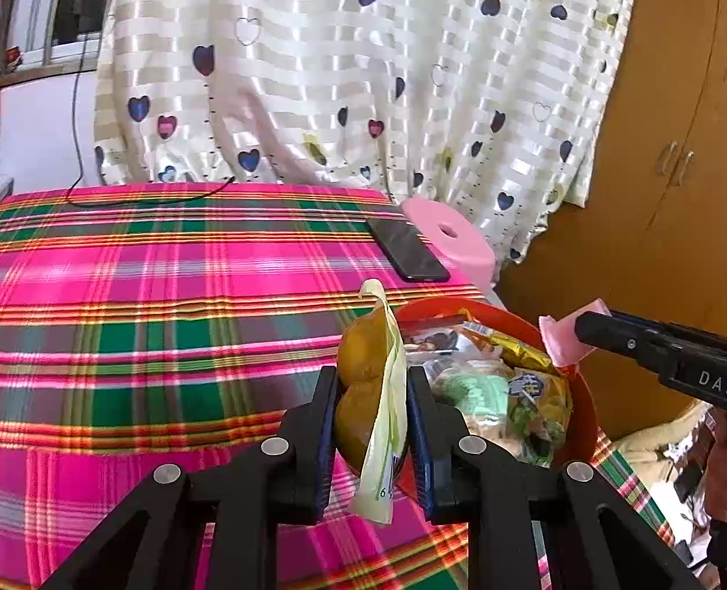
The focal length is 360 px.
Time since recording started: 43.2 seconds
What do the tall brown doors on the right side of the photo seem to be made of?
They seem to be made of wood.

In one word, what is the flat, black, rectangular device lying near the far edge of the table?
Phone

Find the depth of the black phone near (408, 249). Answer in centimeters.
The camera is 52.1 cm from the black phone near (408, 249).

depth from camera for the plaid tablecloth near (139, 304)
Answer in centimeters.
About 30.9 cm.

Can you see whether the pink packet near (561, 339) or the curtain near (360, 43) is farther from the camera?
Looks like the curtain.

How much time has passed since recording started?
43.2 seconds have passed since recording started.

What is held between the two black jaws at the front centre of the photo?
A brownish packet with a pale edge

